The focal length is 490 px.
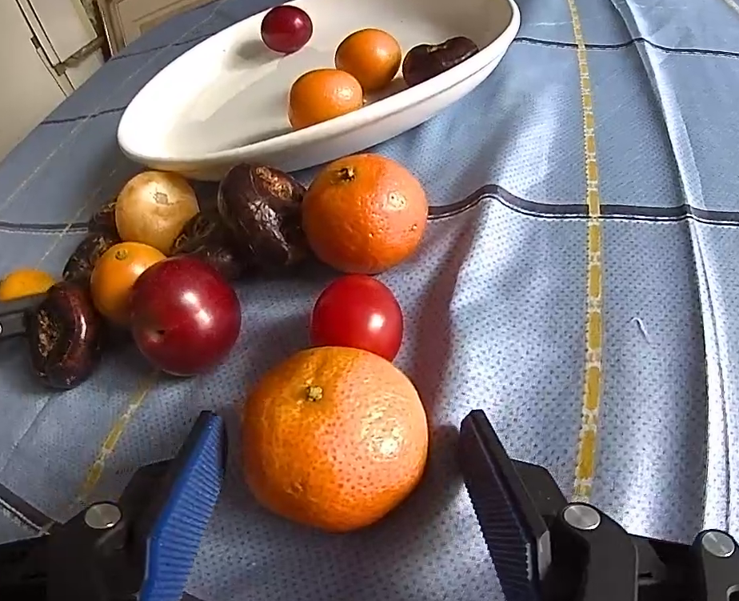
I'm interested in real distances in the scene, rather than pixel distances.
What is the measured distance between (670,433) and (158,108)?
13.49 inches

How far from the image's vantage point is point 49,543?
0.202ft

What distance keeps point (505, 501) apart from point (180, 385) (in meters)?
0.129

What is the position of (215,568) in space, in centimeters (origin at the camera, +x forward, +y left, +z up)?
(12.1, 4.3, -7.7)

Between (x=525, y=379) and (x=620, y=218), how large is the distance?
78 mm

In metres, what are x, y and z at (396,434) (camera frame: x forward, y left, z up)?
(0.107, -0.006, -0.030)

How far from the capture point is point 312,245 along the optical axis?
6.79 inches

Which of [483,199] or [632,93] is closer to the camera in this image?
[483,199]

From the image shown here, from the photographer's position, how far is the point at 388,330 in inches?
5.59

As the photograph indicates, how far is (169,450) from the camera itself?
5.99 inches

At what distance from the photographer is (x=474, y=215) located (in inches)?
7.17

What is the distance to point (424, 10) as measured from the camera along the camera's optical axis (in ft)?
1.045

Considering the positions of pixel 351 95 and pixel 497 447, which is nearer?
pixel 497 447

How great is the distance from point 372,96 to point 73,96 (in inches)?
19.66

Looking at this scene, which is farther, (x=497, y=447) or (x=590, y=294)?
(x=590, y=294)

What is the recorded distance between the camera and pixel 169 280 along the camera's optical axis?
153mm

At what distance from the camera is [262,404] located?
0.369 feet

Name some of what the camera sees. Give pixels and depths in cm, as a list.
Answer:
- small red tomato [356,317]: 14.1 cm
- plum [186,315]: 15.1 cm
